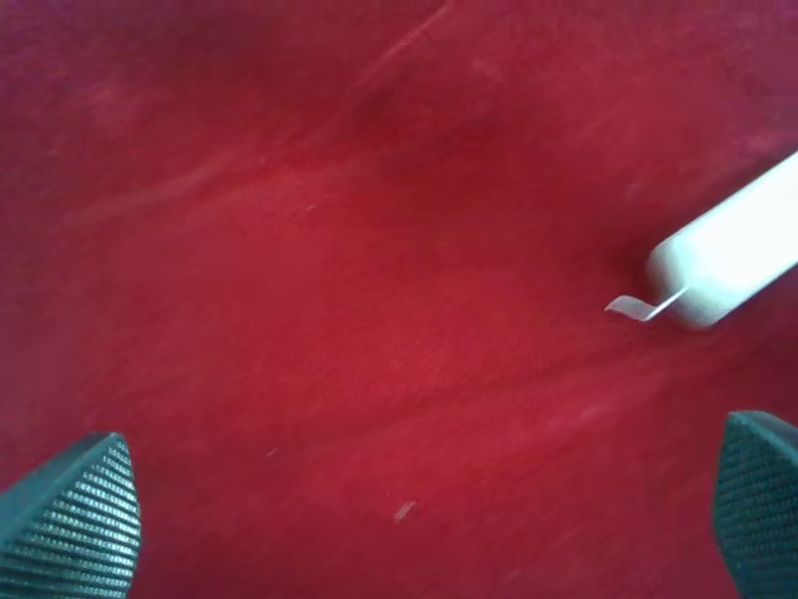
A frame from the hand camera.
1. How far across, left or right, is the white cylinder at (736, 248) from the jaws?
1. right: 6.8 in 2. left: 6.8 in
1.
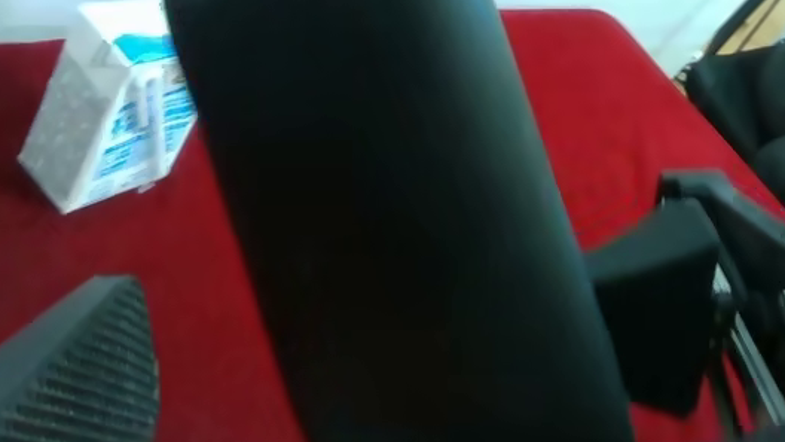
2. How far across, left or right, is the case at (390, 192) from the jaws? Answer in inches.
Left: 0.4 in
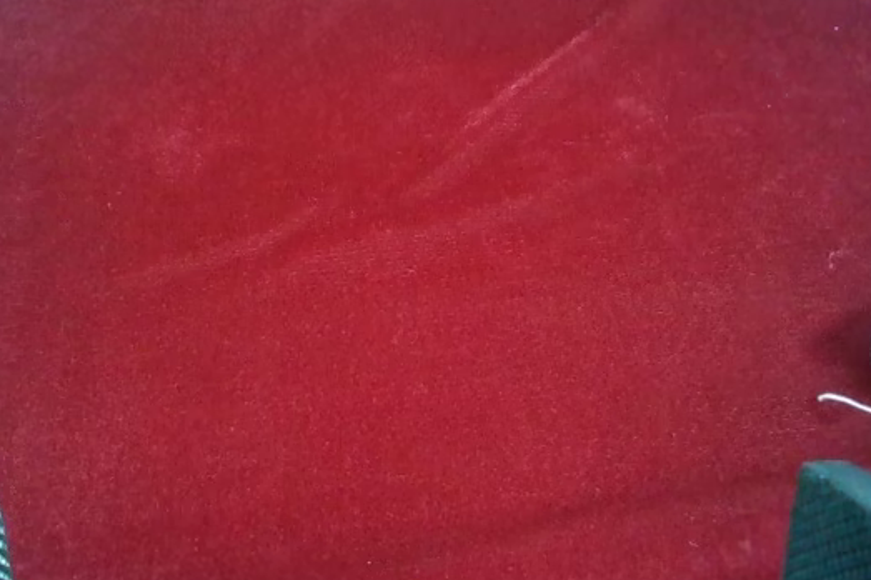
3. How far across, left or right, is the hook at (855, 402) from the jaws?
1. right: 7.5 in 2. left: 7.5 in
1.
